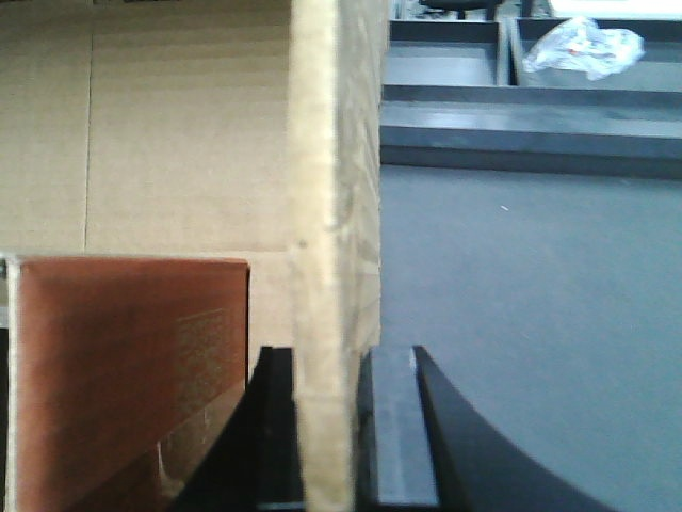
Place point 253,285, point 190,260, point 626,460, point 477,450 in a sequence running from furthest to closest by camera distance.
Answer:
1. point 626,460
2. point 253,285
3. point 190,260
4. point 477,450

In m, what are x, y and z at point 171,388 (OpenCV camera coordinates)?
(-0.061, 0.054, 0.190)

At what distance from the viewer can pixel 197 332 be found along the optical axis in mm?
213

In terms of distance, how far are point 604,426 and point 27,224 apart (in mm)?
537

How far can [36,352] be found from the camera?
12.4 centimetres

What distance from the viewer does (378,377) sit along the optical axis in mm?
92

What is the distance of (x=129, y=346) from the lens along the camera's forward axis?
159mm

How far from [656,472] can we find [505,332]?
7.67 inches

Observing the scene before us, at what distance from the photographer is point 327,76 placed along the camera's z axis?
0.226ft

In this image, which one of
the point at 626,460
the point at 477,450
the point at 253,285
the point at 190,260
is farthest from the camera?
the point at 626,460

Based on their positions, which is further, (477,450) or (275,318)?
(275,318)

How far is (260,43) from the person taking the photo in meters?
0.285

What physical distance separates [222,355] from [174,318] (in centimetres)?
5.8

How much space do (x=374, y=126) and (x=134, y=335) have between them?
0.316 ft

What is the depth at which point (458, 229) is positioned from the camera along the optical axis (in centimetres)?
73.1

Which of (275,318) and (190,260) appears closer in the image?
(190,260)

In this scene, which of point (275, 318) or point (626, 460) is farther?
point (626, 460)

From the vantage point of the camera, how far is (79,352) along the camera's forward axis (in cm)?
13.7

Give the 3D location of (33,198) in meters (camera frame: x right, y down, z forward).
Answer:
(-0.175, -0.023, 0.302)

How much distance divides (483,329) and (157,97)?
18.56 inches

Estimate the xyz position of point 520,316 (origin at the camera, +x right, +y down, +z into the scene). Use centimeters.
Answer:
(21.4, 9.2, 63.3)

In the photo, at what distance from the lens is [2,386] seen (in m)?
0.112
